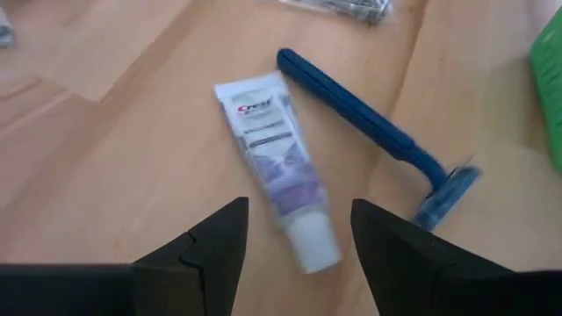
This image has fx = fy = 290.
* **real length of the small toothpaste tube:** 4 in.
* **width of the small toothpaste tube:** 1 in.
